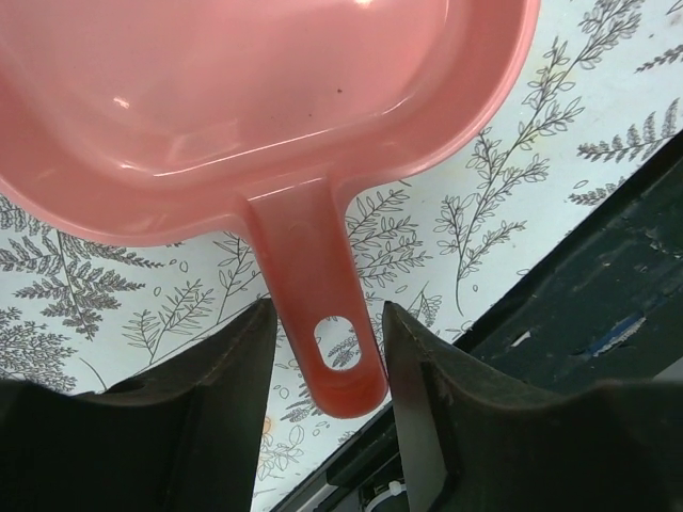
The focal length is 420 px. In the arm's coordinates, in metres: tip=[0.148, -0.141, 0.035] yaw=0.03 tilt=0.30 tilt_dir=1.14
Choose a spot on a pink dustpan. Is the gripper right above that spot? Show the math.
Pink dustpan: at (267, 96)
Where the gripper would land: (322, 271)
Offset right in the picture ≈ -0.016 m
Offset up in the picture ≈ 0.069 m
Picture right, in the arm's axes = (cos(yaw), sin(yaw)) = (cos(0.03), sin(0.03)) = (1.000, 0.030)
Picture up, in the arm's axes = (-sin(yaw), cos(yaw)) = (-0.030, 1.000)
Move = offset right · picture right + offset up · picture up = -0.016 · (1.000, 0.030) + 0.069 · (-0.030, 1.000) = (-0.018, 0.069) m
Goal = tip + move = (0.148, -0.141) + (-0.018, 0.069) = (0.130, -0.072) m
Length of the move = √((-0.018)² + 0.069²) = 0.071 m
Lined up (within 0.02 m)? 0.071 ≥ 0.02, so no
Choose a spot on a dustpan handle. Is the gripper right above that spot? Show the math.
Dustpan handle: at (316, 267)
Where the gripper would land: (322, 271)
Offset right in the picture ≈ -0.005 m
Offset up in the picture ≈ 0.028 m
Picture right, in the arm's axes = (cos(yaw), sin(yaw)) = (cos(0.03), sin(0.03)) = (1.000, 0.030)
Picture up, in the arm's axes = (-sin(yaw), cos(yaw)) = (-0.030, 1.000)
Move = offset right · picture right + offset up · picture up = -0.005 · (1.000, 0.030) + 0.028 · (-0.030, 1.000) = (-0.006, 0.028) m
Goal = tip + move = (0.148, -0.141) + (-0.006, 0.028) = (0.142, -0.113) m
Length of the move = √((-0.006)² + 0.028²) = 0.029 m
Lined up (within 0.02 m)? 0.029 ≥ 0.02, so no
